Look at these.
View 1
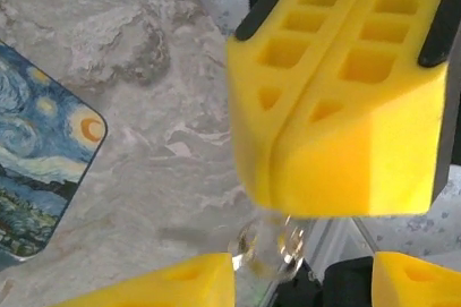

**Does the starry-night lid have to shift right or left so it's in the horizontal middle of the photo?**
Right

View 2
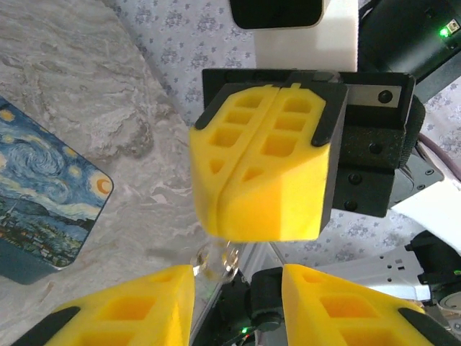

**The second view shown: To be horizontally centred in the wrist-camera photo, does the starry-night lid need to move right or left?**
Right

